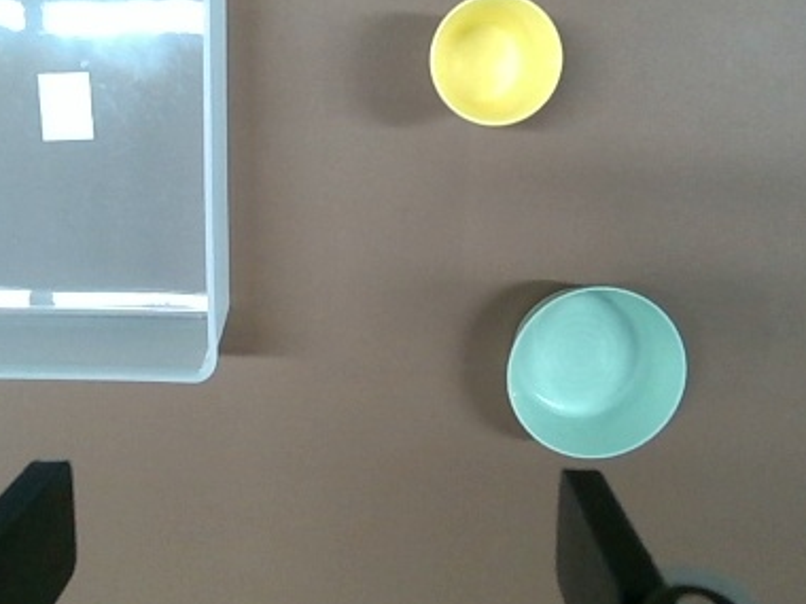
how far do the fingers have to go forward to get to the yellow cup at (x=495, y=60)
15.8 in more.
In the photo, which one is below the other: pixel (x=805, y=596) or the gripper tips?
In the photo, pixel (x=805, y=596) is below the gripper tips.
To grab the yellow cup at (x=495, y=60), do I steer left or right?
The yellow cup at (x=495, y=60)? right.
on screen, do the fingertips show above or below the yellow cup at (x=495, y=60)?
The fingertips appear below the yellow cup at (x=495, y=60) in the picture.
